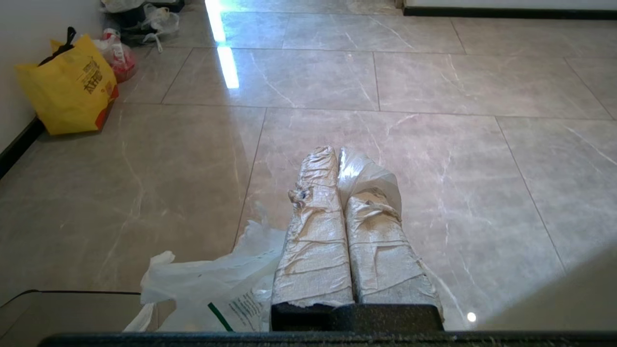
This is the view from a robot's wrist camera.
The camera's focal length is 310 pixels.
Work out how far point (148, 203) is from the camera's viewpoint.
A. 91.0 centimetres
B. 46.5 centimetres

A.

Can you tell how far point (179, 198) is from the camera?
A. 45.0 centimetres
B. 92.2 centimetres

B.

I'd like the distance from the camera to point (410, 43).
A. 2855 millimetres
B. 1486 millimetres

B.

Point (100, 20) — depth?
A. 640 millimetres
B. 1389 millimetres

B.

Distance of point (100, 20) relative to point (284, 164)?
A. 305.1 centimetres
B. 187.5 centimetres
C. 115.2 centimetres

C.

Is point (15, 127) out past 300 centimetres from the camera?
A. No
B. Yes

A.

